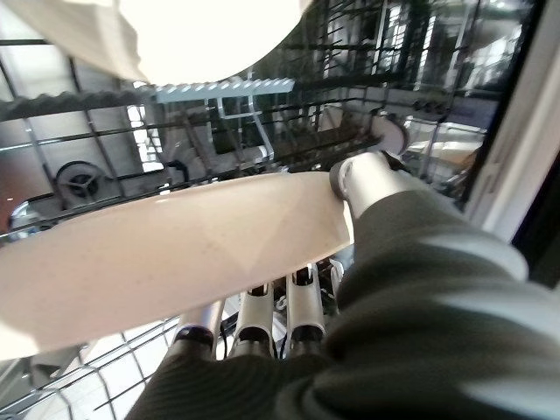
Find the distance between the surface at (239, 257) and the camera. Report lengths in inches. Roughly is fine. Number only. 4
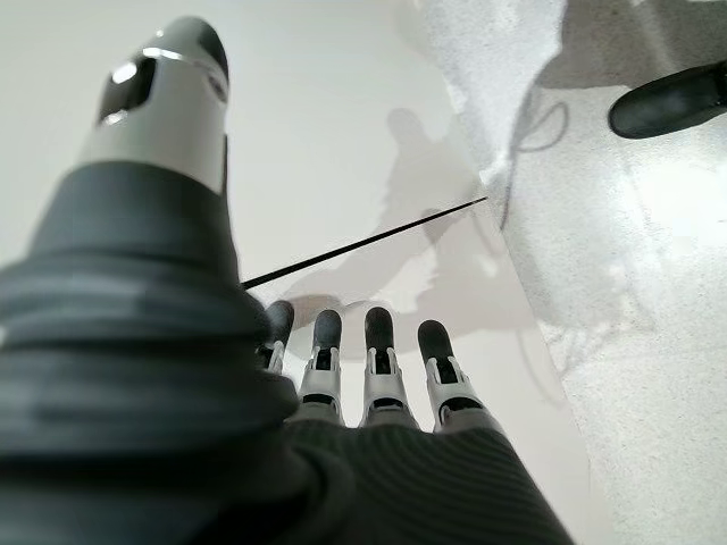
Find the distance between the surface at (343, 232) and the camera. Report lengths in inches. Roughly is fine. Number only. 8
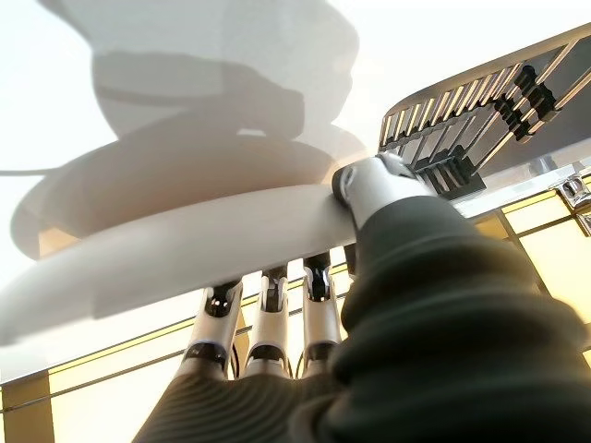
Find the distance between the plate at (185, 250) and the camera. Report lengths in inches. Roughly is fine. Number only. 3
